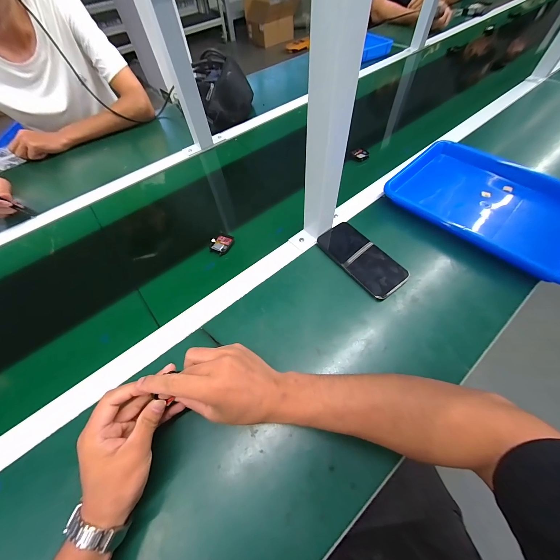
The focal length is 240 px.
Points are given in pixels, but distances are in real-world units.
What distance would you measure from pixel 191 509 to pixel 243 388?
159 millimetres

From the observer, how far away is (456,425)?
23.0 centimetres

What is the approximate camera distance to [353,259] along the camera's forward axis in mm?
413

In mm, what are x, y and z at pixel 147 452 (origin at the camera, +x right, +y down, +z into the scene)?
(-136, 177, 246)

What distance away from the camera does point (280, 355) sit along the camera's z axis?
35.8cm

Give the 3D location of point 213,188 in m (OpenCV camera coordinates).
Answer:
(-0.208, -0.289, 0.753)

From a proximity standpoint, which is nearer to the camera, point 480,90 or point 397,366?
point 397,366

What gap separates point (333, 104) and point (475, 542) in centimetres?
67.6

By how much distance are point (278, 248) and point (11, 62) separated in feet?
2.73

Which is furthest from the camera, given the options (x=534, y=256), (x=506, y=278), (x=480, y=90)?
(x=480, y=90)

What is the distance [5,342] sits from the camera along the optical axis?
1035mm

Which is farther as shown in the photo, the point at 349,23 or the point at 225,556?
the point at 225,556

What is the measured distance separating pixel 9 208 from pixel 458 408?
2.730 ft

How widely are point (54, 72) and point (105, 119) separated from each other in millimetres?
144

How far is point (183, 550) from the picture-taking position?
24.8 centimetres

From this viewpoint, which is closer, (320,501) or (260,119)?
(320,501)

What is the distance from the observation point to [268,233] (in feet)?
1.53

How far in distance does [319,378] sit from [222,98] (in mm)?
730

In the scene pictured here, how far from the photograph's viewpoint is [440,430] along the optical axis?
232 millimetres

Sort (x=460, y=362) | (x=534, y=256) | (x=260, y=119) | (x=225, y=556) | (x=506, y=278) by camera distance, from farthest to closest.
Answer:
1. (x=260, y=119)
2. (x=534, y=256)
3. (x=506, y=278)
4. (x=460, y=362)
5. (x=225, y=556)

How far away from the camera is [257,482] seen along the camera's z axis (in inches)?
10.89

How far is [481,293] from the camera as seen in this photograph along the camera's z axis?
1.255 ft

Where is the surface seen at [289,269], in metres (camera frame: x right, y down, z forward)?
(0.016, -0.019, 0.421)
